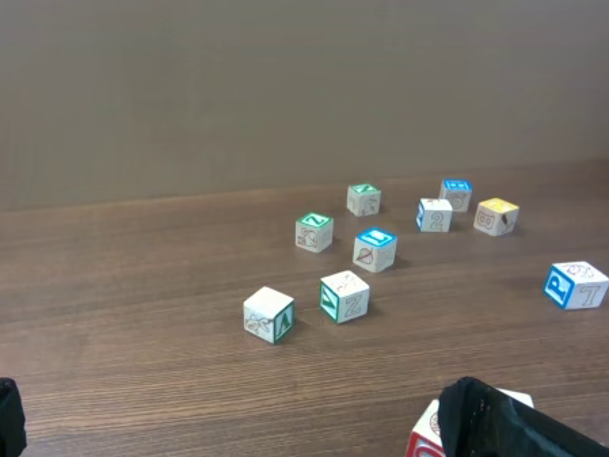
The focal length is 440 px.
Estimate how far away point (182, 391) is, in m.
0.31
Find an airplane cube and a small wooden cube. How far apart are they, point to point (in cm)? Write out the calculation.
Airplane cube: at (345, 290), depth ≈ 35.8 cm
Small wooden cube: at (497, 216), depth ≈ 47.4 cm
Gap in the image plane ≈ 20.5 cm
Depth gap = 47.4 - 35.8 = 11.6 cm
Straight-line distance = √(gap in the image plane² + depth gap²) = √(20.5² + 11.6²) = 23.6 cm
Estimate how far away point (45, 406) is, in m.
0.31
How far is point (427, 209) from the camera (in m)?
0.49
